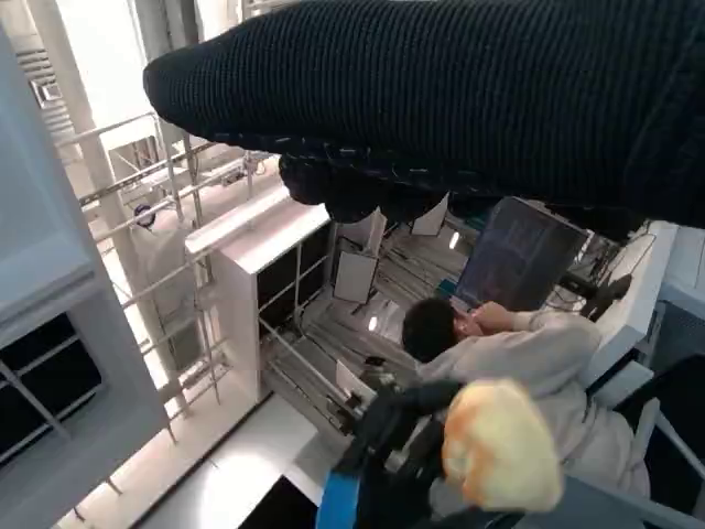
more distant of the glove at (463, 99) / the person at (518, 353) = person
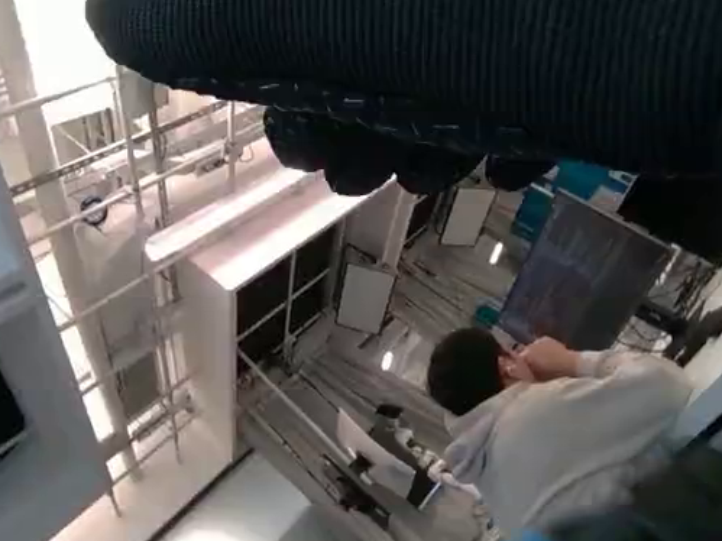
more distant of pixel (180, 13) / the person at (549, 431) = person at (549, 431)
